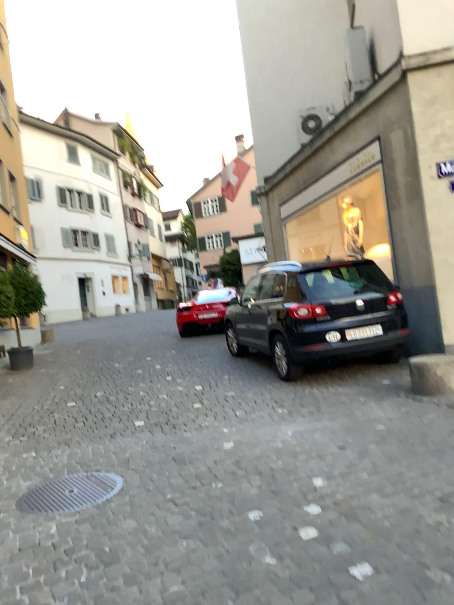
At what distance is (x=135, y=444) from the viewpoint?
453 cm

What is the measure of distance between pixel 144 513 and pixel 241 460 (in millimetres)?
1024

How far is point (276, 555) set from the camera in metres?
2.50

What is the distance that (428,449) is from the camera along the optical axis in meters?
3.97

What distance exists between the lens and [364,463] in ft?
12.2

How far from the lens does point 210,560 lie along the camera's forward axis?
98.4 inches

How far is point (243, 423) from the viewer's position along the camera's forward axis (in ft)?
16.4

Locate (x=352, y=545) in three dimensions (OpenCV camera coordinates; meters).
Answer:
(0.65, 1.28, 2.54)

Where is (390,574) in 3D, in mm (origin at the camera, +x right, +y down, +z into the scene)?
(755, 1281, 2285)

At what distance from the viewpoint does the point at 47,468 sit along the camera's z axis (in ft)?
13.5

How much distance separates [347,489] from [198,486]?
1.00 metres

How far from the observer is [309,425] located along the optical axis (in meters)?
4.80

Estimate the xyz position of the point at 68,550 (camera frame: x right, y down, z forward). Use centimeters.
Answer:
(-86, 139, 270)

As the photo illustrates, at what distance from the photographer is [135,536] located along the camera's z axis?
2805mm
